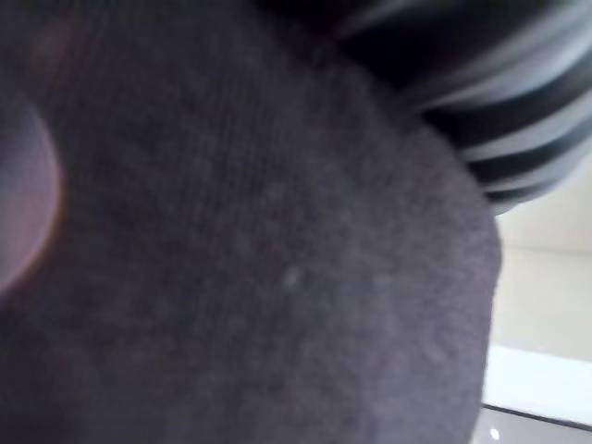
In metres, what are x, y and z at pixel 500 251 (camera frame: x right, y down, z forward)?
(0.054, 0.005, 0.077)

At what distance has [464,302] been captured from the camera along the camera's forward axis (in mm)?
68

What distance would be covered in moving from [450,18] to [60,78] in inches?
2.53

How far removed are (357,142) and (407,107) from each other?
15 millimetres

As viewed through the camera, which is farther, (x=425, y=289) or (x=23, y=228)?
(x=425, y=289)

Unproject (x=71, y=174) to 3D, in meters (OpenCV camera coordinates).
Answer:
(-0.035, -0.009, 0.043)

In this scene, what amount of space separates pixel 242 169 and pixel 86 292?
30 millimetres

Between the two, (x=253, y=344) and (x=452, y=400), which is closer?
(x=253, y=344)

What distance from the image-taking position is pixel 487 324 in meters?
0.07

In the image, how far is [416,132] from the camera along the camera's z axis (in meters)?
0.06

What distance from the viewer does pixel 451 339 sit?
0.218 ft

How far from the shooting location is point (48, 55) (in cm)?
4.1

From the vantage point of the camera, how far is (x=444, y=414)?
0.07 metres

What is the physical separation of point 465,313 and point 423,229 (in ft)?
0.08

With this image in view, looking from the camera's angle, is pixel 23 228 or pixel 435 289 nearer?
pixel 23 228

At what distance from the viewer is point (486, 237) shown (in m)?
0.07

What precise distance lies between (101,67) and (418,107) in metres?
0.06

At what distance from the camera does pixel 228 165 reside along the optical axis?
48mm

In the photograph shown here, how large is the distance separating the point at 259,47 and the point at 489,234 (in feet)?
0.23

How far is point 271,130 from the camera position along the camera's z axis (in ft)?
0.17

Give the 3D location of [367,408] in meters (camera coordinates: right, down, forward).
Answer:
(0.012, 0.034, 0.054)
